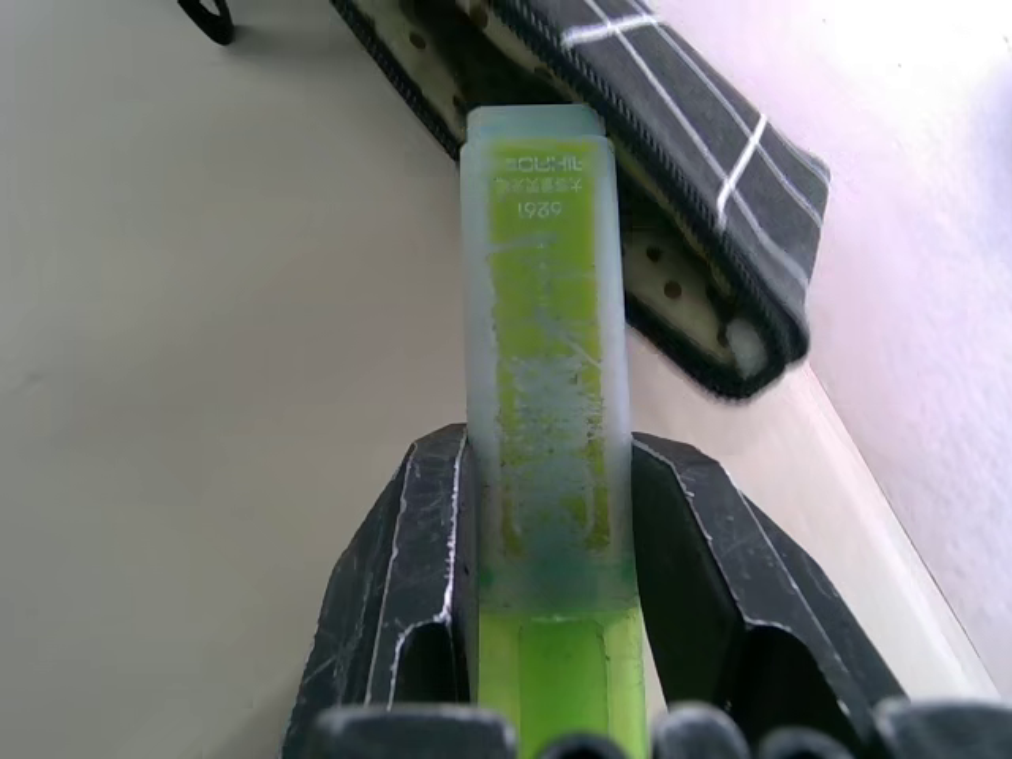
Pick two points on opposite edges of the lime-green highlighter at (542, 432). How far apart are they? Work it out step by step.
Real size ~ 2.3 cm
Edge pixels: (469, 436), (628, 429)
Size in pixels = sqrt((628 - 469)**2 + (436 - 429)**2) = 159 px
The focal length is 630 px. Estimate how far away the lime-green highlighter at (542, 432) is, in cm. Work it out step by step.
Distance from the camera = focal length * real size / size in pixels = 630 * 2.3 / 159 = 9.1 cm
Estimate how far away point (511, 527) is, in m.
0.086
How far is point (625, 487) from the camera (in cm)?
8.8
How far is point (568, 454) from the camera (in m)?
0.088
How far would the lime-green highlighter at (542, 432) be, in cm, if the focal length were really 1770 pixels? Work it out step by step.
Distance from the camera = focal length * real size / size in pixels = 1770 * 2.3 / 159 = 25.6 cm
